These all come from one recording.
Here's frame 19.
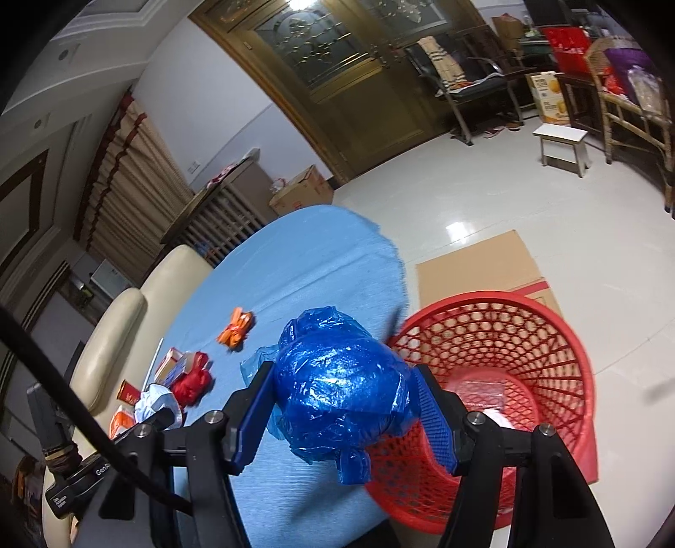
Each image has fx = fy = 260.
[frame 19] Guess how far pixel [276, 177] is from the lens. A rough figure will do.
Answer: About 2.5 m.
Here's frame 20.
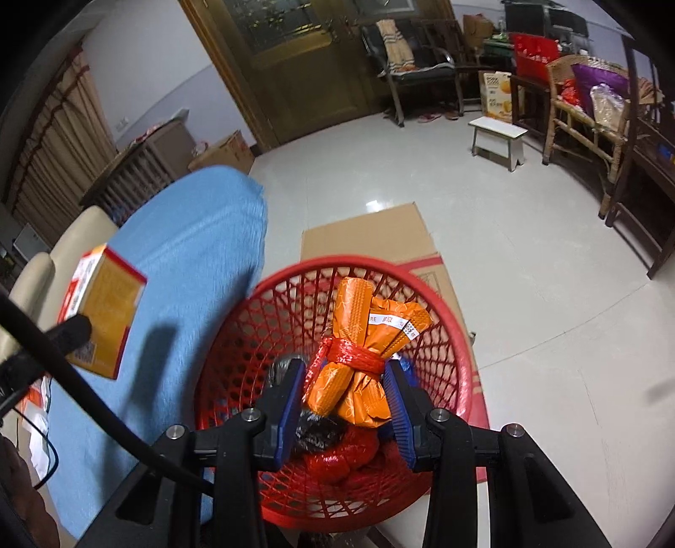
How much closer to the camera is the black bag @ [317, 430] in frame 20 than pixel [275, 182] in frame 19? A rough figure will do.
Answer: 2.2 m.
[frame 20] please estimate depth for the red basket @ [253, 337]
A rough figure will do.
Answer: About 0.3 m.
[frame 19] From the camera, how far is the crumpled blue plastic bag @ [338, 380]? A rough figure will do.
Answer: About 0.1 m.
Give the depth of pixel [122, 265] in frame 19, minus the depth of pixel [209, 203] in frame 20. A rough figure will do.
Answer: 2.9 m.
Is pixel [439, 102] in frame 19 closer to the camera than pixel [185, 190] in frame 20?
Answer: No.
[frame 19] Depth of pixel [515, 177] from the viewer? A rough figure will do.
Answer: About 1.1 m.
